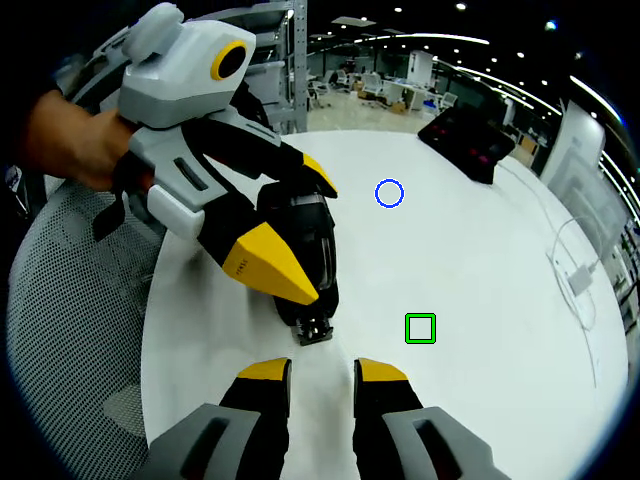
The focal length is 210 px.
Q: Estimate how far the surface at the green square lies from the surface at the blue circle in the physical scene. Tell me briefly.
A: Approximately 18.4 centimeters.
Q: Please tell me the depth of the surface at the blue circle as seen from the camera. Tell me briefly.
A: It's 27.0 centimeters away.
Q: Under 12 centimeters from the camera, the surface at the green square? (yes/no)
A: no
